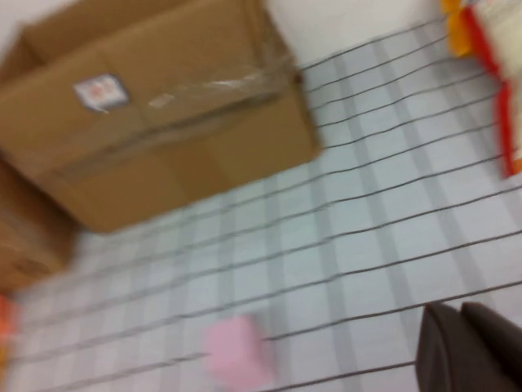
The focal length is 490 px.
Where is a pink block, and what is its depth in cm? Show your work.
Pixel: (237, 352)
Edges: (207, 366), (262, 347)
Size in the image = √((262 - 207)² + (366 - 347)²) = 58 px
True size ≈ 4.3 cm
Depth = focal length × true size / size in the image = 490 × 4.3 / 58 = 36.3 cm
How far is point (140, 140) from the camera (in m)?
0.459
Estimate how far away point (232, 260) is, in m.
0.454
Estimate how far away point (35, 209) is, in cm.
52.3
